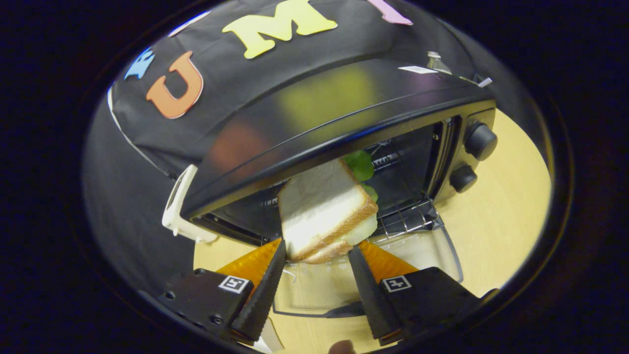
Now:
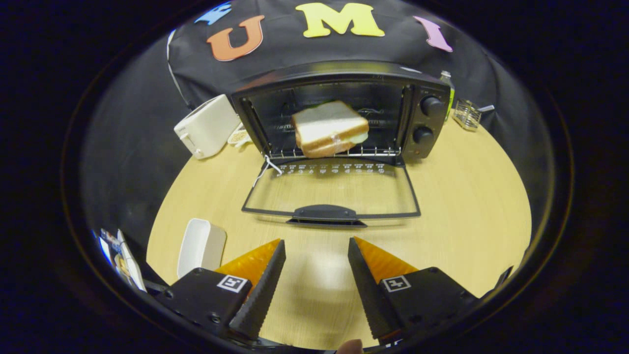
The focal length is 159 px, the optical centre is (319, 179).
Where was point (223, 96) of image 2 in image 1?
[191, 169]
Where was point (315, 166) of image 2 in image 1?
hidden
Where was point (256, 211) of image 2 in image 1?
[289, 314]
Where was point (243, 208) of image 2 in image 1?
[275, 311]
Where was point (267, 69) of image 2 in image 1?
[226, 114]
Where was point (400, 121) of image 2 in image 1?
[433, 168]
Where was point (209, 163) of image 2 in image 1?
[215, 246]
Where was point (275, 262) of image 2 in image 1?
on the gripper
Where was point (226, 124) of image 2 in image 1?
hidden
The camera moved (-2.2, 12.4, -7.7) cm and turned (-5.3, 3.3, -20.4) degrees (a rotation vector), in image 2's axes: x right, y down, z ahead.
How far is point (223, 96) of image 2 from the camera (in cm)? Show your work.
Same point in image 1: (191, 169)
Lens distortion: too large to triangulate
Depth ≈ 38.0 cm
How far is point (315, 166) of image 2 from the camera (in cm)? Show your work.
Same point in image 1: hidden, so can't triangulate
Depth ≈ 31.8 cm
